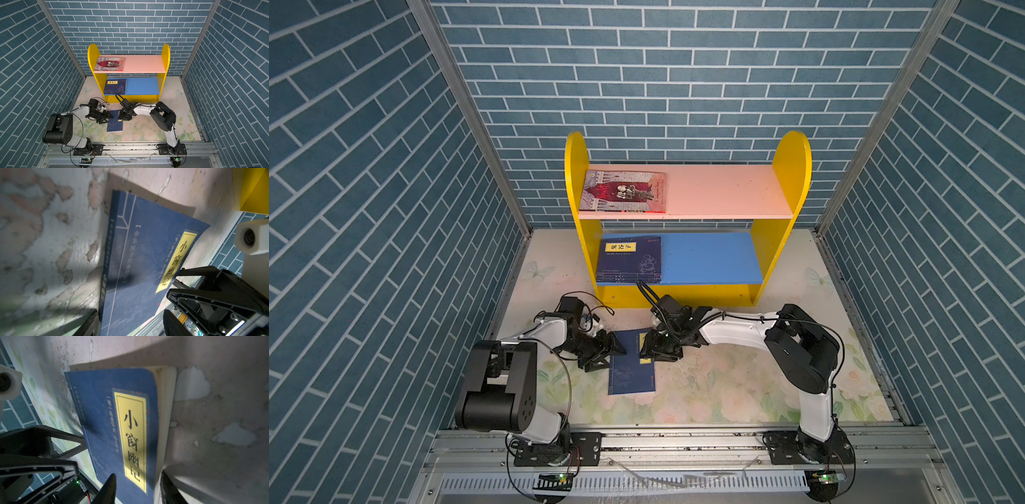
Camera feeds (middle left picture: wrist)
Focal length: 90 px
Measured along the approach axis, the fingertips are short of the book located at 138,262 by 0.4 inches.
